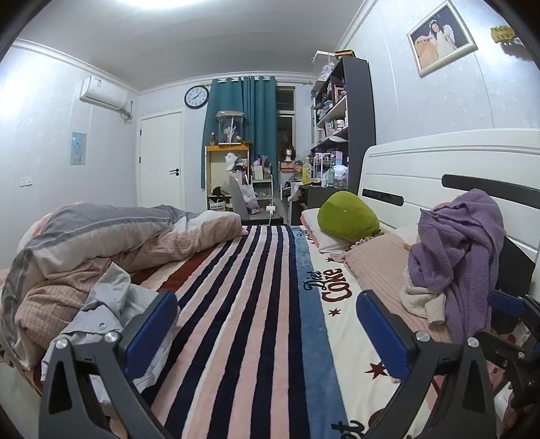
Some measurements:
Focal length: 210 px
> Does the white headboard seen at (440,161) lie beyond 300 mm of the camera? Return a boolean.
true
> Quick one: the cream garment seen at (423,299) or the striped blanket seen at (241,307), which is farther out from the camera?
striped blanket
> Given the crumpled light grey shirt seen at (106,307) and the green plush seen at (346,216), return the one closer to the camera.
crumpled light grey shirt
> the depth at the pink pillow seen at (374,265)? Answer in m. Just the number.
0.669
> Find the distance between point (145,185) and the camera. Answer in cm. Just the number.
315.9
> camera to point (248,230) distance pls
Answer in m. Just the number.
1.439
